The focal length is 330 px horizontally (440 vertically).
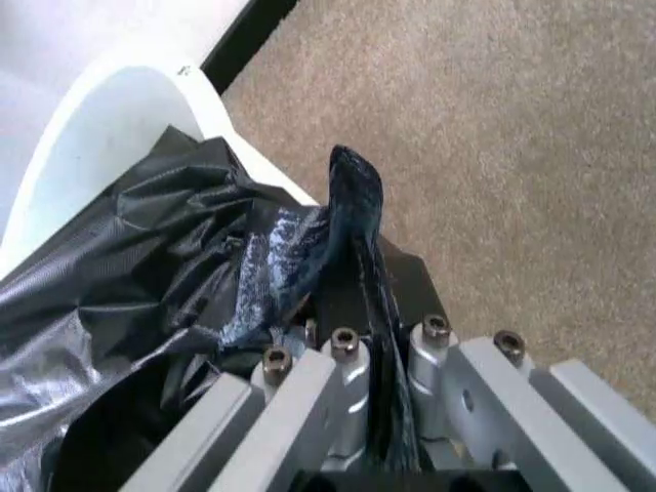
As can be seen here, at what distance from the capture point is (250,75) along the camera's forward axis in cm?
53.7

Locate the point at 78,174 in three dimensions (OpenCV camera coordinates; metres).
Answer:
(-0.185, -0.042, 0.247)

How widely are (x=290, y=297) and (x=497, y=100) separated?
1.032ft

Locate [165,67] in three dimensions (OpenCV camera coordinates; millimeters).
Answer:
(-74, -63, 153)

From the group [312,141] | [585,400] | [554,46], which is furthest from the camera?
[312,141]

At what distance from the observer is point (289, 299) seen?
119mm

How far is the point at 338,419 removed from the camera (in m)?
0.08

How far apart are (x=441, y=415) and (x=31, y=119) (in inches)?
25.00

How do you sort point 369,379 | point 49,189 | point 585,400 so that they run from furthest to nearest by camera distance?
point 49,189, point 369,379, point 585,400

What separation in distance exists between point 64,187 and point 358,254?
0.812 ft

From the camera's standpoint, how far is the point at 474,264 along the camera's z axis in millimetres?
328

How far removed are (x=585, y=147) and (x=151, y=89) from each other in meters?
0.35

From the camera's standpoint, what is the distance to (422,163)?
369 millimetres

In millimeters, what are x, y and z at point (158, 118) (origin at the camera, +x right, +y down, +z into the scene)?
(-109, -64, 217)

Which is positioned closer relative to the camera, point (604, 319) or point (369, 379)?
point (369, 379)

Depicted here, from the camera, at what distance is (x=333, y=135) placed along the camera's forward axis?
43.8 cm

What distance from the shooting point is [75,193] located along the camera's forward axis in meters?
0.25

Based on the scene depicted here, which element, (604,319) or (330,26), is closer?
(604,319)

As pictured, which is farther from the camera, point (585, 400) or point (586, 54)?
point (586, 54)

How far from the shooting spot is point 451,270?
338mm

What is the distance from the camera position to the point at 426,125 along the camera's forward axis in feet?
1.22

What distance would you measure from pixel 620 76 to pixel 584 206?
3.56 inches
